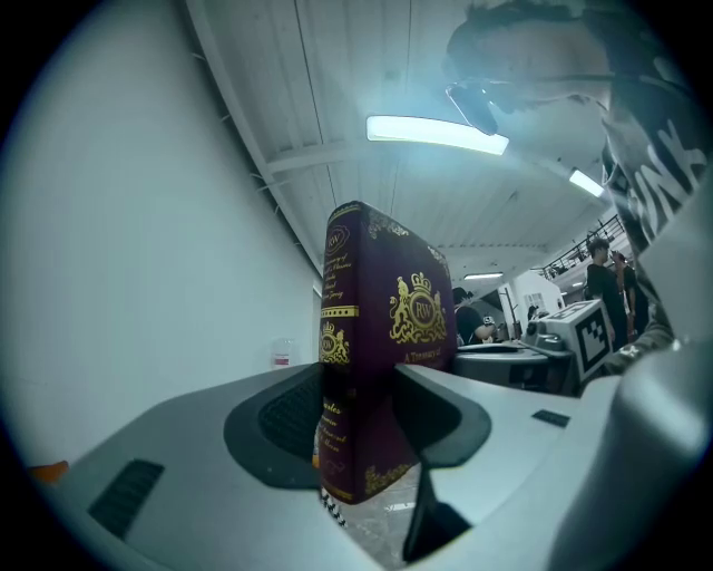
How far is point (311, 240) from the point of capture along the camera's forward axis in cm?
258.6

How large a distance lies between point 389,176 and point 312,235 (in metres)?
1.430

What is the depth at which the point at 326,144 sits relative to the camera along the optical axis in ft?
4.098

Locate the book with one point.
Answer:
[383,334]

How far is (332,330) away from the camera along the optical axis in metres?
0.098

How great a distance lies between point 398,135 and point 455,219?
1.840 metres

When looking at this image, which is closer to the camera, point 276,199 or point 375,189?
point 276,199

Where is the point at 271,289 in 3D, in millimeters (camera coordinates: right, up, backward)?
(-932, -47, -1673)

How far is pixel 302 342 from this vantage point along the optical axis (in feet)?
7.796

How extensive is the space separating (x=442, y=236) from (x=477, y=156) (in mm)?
1579

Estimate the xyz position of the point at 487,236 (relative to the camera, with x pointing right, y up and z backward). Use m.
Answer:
(2.509, 0.938, -2.747)

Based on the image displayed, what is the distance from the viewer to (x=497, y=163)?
4.434 ft

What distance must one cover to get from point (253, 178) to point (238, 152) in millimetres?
296

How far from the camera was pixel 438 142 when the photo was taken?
96.4cm

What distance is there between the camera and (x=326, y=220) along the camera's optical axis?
7.301 ft

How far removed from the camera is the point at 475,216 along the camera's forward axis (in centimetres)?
225.6

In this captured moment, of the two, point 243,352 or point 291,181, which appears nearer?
point 243,352

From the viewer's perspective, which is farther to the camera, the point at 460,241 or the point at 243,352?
the point at 460,241
